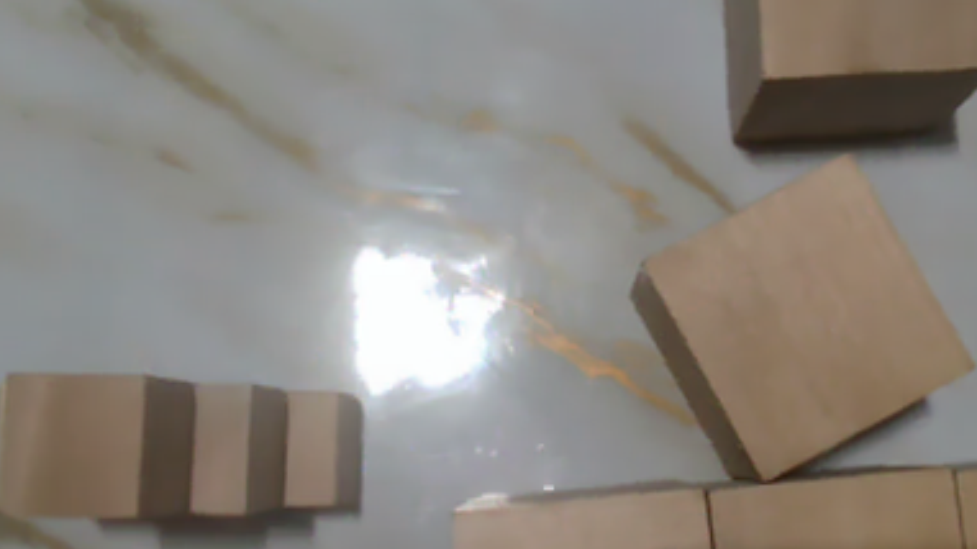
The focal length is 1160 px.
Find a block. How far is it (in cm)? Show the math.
Pixel: (785, 304)
Opposite edges: (736, 215), (858, 432)
Size in the image = √((858 - 736)² + (432 - 215)²) = 249 px
Actual size ≈ 5.9 cm
Distance from the camera = focal length × actual size / size in the image = 1160 × 5.9 / 249 = 27.5 cm
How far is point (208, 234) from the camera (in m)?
0.34
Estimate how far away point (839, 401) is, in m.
0.28
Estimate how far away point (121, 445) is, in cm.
24.3
